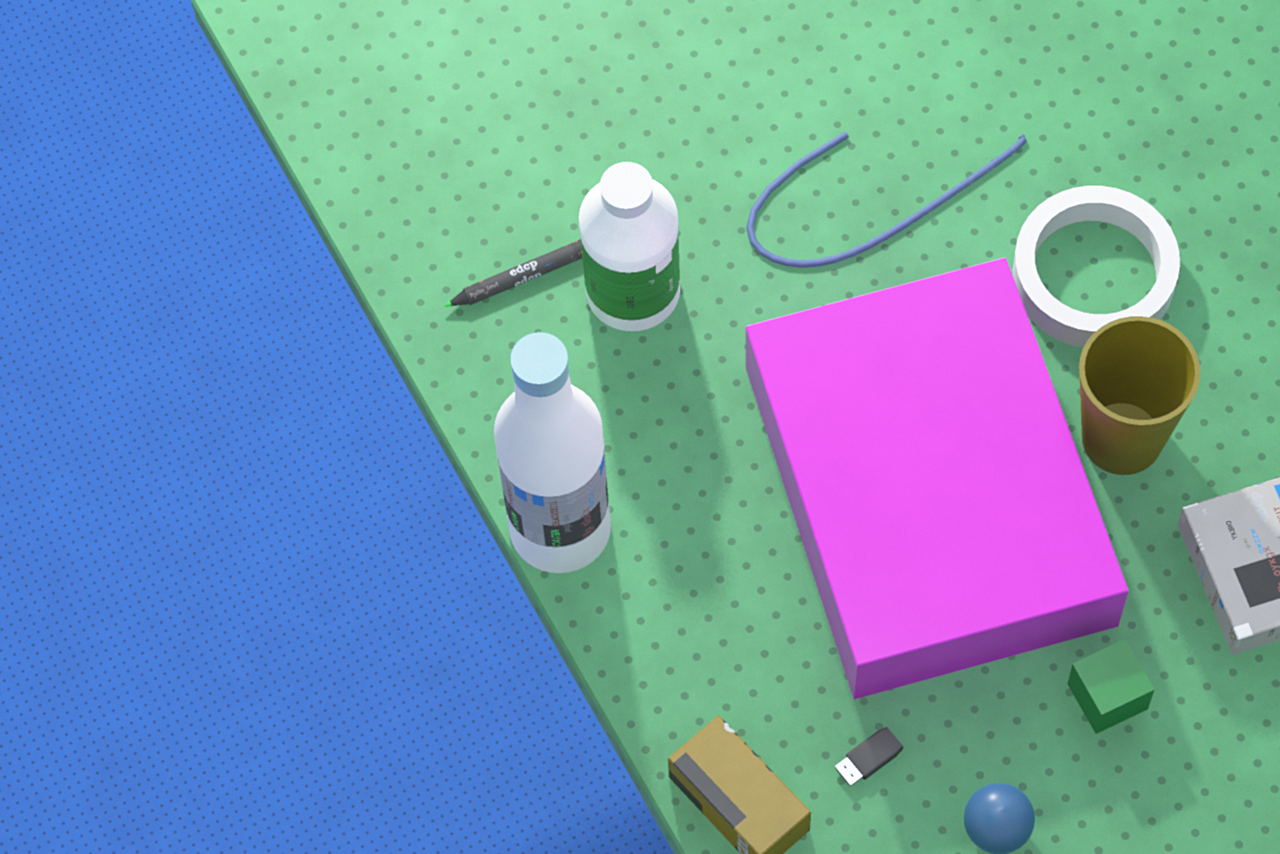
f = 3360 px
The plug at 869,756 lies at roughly 1.91 m from the camera.
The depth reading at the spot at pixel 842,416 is 1.94 m.
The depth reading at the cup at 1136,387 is 1.98 m.
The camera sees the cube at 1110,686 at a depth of 1.90 m.
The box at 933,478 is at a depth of 1.93 m.
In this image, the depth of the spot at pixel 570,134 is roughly 2.09 m.
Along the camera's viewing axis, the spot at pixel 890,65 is 2.11 m out.
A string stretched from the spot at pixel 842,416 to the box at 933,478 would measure 0.06 m.
